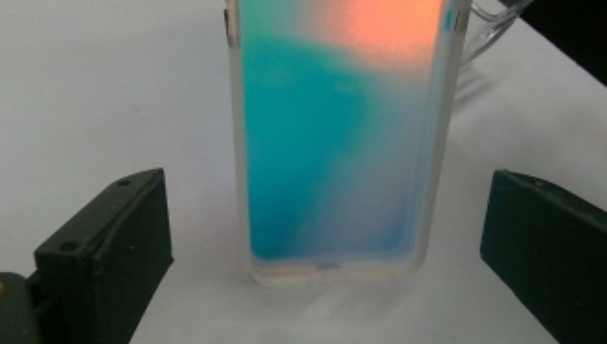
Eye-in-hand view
Where along the depth axis is the point at <216, 212>, counting from the camera? Give it in inches.
Answer: It's roughly 7.4 in from the lens.
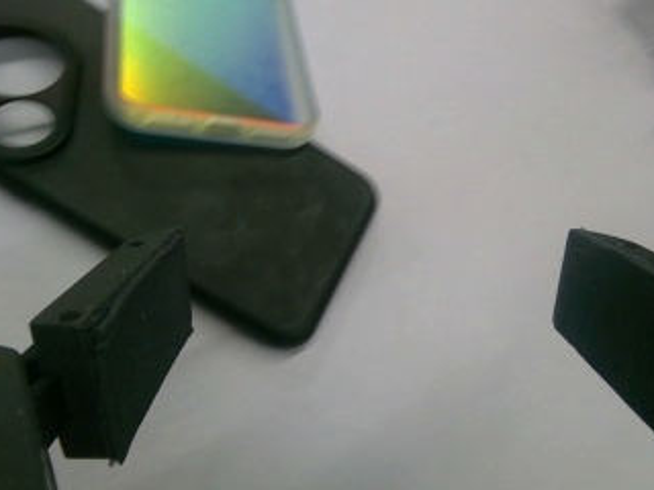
Where along the depth axis is the point at <481, 346>, counting from the camera? Give it in inches.
Answer: It's roughly 7.0 in from the lens.
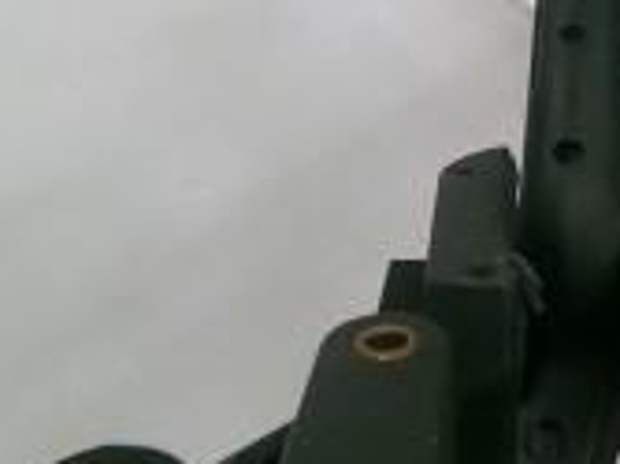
Where along the depth axis is the point at <558, 462>, counting from the camera? Give it in inches.
Answer: It's roughly 3.8 in from the lens.
